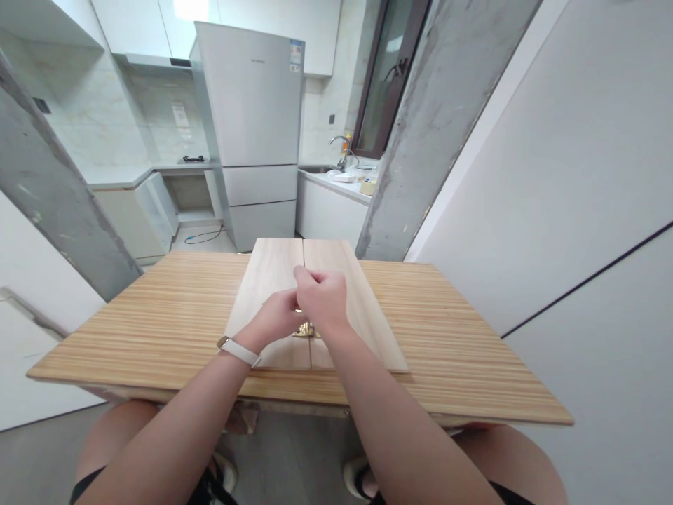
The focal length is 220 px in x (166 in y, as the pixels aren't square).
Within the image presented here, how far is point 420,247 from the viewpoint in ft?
2.781

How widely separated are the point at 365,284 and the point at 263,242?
0.390m

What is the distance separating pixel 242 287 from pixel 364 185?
0.925 metres

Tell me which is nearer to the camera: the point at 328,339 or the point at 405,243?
the point at 328,339

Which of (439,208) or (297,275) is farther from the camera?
(439,208)

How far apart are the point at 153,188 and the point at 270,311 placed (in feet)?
6.292

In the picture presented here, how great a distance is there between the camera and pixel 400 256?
89.9cm

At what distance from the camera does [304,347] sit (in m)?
0.403

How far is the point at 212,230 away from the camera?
2143 millimetres

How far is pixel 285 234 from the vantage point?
1828mm

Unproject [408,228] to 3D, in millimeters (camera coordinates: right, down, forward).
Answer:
(240, -112, 824)

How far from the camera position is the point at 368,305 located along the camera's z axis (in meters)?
0.531

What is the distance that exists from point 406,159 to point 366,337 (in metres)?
0.696

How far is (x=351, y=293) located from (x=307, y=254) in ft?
0.736

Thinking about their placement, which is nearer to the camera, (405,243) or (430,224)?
(430,224)

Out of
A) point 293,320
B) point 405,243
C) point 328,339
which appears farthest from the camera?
point 405,243

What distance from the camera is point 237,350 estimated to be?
27.8 cm

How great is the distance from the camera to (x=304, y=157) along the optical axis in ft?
7.808

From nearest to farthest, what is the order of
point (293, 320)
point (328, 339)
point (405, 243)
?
point (328, 339), point (293, 320), point (405, 243)

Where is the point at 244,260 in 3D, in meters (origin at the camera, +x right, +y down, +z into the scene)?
(-0.286, 0.033, 0.640)

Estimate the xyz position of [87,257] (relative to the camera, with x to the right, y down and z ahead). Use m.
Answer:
(-0.567, 0.018, 0.397)

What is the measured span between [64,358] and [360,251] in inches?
40.07

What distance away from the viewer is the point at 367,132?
1986 mm
